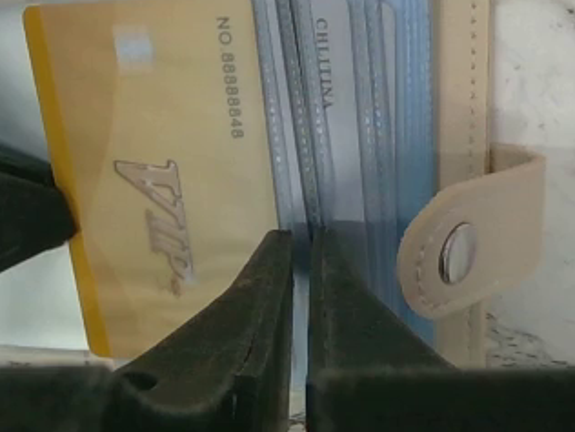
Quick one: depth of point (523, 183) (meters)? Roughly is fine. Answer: roughly 0.13 meters
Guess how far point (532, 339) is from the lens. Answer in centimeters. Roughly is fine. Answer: roughly 16 centimeters
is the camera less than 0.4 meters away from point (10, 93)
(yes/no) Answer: yes
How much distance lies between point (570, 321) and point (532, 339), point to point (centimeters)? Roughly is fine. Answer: roughly 1 centimeter
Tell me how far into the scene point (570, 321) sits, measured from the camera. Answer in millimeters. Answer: roughly 152 millimeters
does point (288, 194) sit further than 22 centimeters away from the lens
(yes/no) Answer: no
